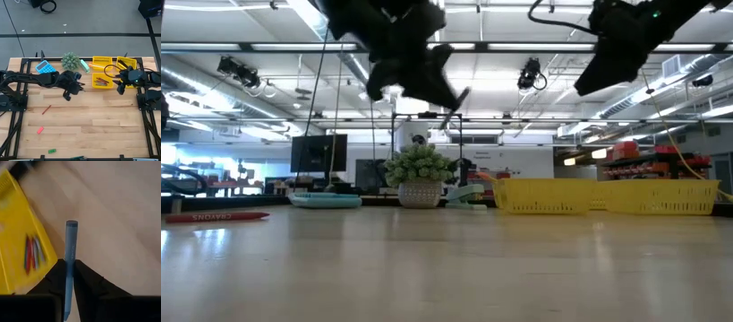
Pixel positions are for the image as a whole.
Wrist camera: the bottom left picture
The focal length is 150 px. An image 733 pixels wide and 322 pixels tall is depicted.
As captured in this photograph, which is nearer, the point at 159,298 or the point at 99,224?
the point at 159,298

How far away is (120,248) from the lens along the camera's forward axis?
26.1 centimetres

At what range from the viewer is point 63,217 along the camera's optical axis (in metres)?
0.333

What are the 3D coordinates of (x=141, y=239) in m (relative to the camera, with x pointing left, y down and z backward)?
(-0.098, -0.004, -0.254)

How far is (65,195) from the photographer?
1.146 feet

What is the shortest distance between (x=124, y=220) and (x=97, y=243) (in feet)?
0.206

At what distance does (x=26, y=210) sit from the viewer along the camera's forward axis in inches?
13.06

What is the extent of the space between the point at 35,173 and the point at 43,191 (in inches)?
3.49

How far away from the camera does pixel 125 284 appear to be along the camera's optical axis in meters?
0.242

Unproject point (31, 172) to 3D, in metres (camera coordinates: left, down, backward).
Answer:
(0.156, -0.218, -0.438)

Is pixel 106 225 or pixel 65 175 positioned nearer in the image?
pixel 106 225

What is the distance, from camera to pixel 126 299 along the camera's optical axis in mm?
41

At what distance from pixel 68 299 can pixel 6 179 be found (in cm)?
45.6

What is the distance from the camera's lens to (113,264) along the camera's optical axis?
258 millimetres

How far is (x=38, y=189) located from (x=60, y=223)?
146mm

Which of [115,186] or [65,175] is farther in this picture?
[65,175]

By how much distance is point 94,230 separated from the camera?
0.291 metres
